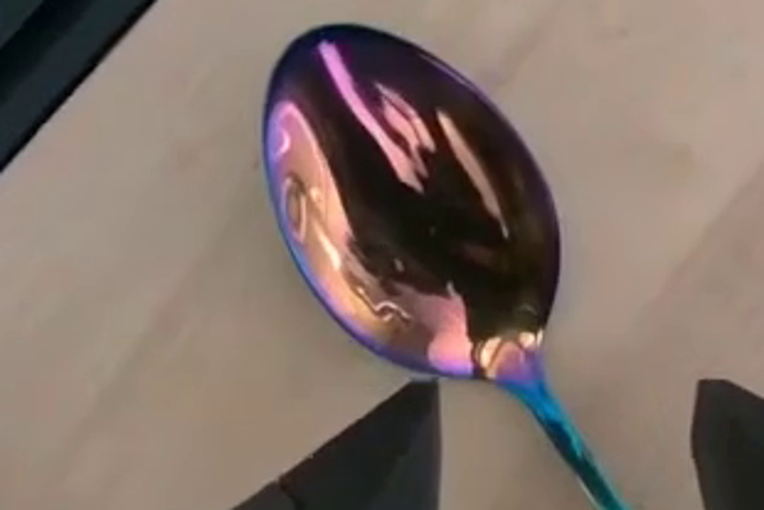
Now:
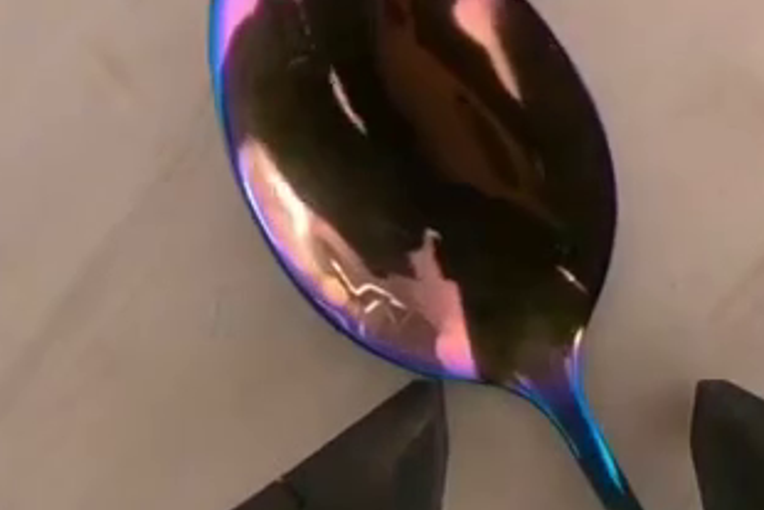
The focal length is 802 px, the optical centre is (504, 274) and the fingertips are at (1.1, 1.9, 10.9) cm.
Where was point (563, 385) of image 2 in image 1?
[532, 375]
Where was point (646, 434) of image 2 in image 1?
[598, 409]
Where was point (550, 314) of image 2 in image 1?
[518, 322]
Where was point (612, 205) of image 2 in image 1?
[561, 236]
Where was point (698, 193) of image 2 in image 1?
[623, 223]
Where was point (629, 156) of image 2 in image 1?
[571, 199]
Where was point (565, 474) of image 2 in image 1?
[538, 445]
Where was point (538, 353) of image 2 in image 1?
[511, 351]
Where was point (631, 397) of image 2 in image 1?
[585, 381]
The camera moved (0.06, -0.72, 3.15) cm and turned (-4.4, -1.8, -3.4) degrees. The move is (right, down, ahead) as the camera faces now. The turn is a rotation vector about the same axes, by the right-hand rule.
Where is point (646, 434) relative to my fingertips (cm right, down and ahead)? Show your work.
In image 1: (598, 409)
Lens distortion: small
Without the rotation = (598, 409) rotated by (4.4, 1.8, 3.4) degrees = (616, 353)
Disparity in y = 353 - 434 = -81 px
Pixels from centre = 353 - 274 = 79 px
Depth = (focal length × move down - pixels from centre × move ahead) / disparity = (802 × (-0.72) - 79 × 3.15) / (-81) = (-577.44 - 248.85) / (-81) = -826.29 / (-81) = 10.2 cm
Right of the camera = (x - centre x) × depth / focal length = (646 - 504) × 10.2 / 802 = 1.8 cm
Down from the camera = (y - centre y) × depth / focal length = (434 - 274) × 10.2 / 802 = 2.0 cm
From the fingertips = (right, down, depth) - fingertips = (1.8, 2.0, 10.2) - (1.1, 1.9, 10.9) = (0.7, 0.1, -0.7) cm
Is that point where the fingertips would close? yes
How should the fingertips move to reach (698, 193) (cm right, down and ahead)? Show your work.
In image 1: (623, 223)
Lens distortion: small
Without the rotation = (623, 223) rotated by (4.4, 1.8, 3.4) degrees = (655, 168)
Disparity in x = 655 - 698 = -43 px
Pixels from centre = 655 - 504 = 151 px
Depth = (focal length × move right - pixels from centre × move ahead) / disparity = (802 × 0.06 - 151 × 3.15) / (-43) = (48.12 - 475.65) / (-43) = -427.53 / (-43) = 9.9 cm
Right of the camera = (x - centre x) × depth / focal length = (698 - 504) × 9.9 / 802 = 2.4 cm
Down from the camera = (y - centre y) × depth / focal length = (193 - 274) × 9.9 / 802 = -1.0 cm
From the fingertips = (right, down, depth) - fingertips = (2.4, -1.0, 9.9) - (1.1, 1.9, 10.9) = (1.3, -2.9, -1.0) cm
Is that point where the fingertips would close? no
